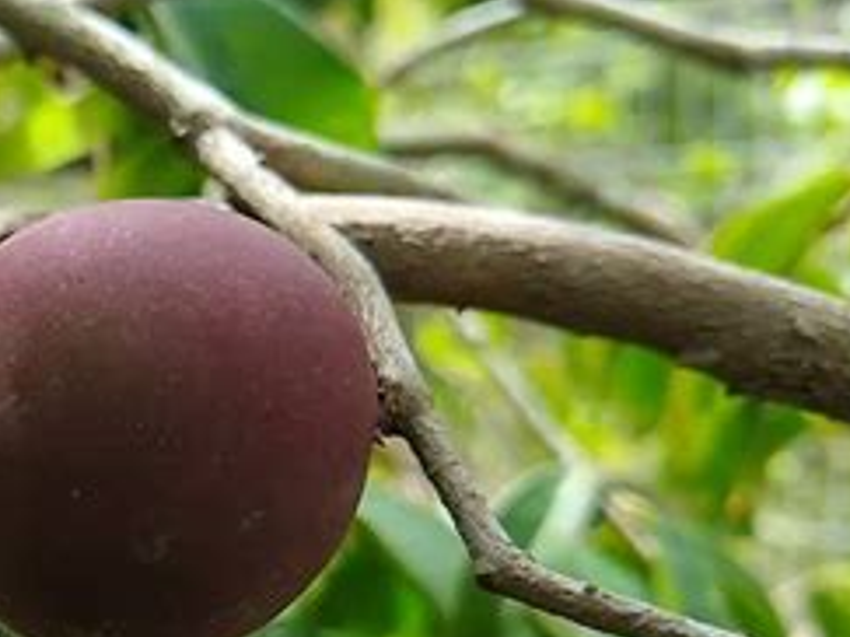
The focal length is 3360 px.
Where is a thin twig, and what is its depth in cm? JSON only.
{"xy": [543, 176], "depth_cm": 45.4}
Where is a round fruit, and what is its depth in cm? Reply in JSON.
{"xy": [141, 428], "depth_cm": 24.7}
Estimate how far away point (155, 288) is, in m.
0.25
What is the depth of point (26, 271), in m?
0.26
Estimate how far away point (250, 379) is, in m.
0.25
